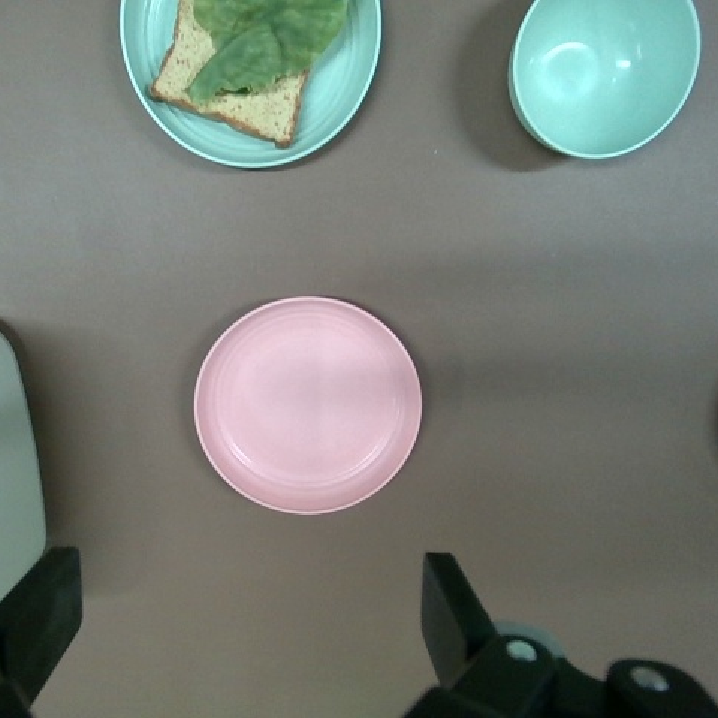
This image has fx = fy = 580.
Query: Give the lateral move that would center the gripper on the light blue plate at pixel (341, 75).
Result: 5.1 centimetres right
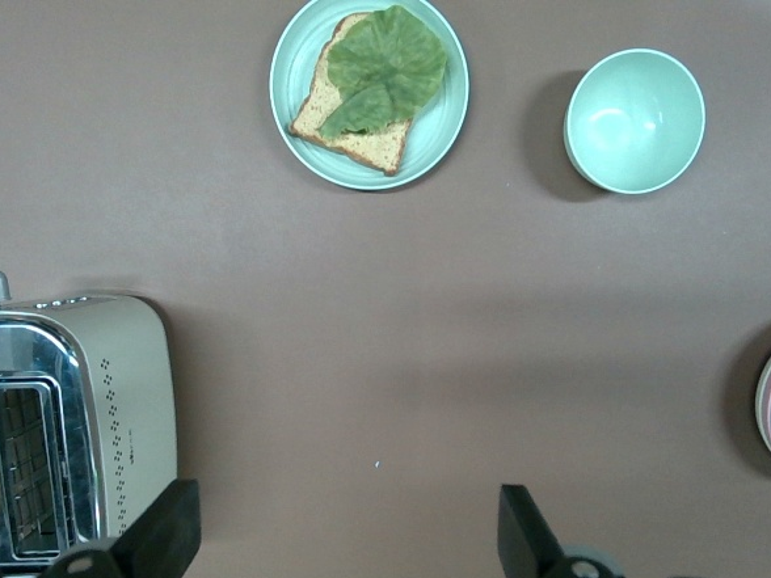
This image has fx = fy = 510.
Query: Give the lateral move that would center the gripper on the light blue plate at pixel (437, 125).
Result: 6.6 centimetres right
